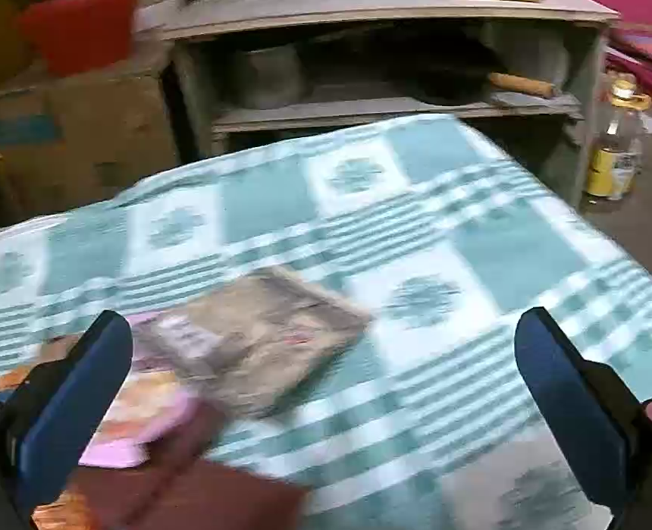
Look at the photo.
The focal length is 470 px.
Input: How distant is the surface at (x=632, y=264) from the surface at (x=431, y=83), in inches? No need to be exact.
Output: 23in
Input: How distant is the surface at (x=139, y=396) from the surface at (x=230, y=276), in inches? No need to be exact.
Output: 5in
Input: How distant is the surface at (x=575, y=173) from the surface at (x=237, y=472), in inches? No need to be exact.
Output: 35in
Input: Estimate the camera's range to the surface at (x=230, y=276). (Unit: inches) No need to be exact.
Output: 13in
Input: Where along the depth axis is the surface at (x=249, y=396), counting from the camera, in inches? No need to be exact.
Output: 9in
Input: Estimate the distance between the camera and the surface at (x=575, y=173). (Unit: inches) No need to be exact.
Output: 33in
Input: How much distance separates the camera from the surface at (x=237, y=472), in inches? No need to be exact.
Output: 8in
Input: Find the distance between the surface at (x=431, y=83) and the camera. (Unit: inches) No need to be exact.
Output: 31in
